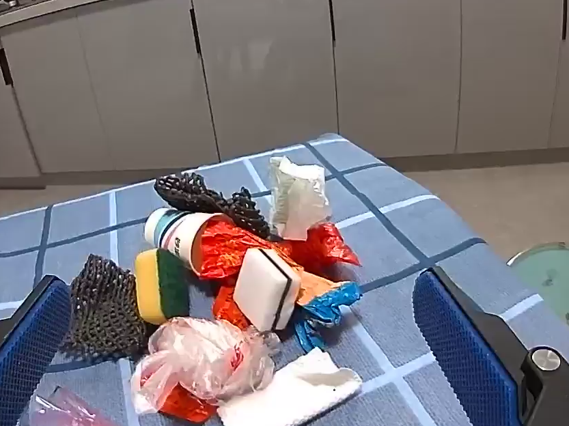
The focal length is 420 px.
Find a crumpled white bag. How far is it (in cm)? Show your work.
Pixel: (298, 197)
Opposite edges: (299, 165), (300, 239)
Apparent size = √((300 - 299)² + (239 - 165)²) = 74 px
Physical size ≈ 6.8 cm
Distance = focal length × physical size / apparent size = 420 × 6.8 / 74 = 38.6 cm
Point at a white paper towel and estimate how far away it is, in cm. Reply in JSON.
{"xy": [288, 399], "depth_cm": 27.8}
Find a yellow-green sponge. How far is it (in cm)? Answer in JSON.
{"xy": [162, 286], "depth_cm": 36.1}
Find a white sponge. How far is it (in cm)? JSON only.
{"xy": [268, 289], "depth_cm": 33.2}
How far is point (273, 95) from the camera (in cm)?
137.9
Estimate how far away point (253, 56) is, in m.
1.324
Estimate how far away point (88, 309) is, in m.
0.387
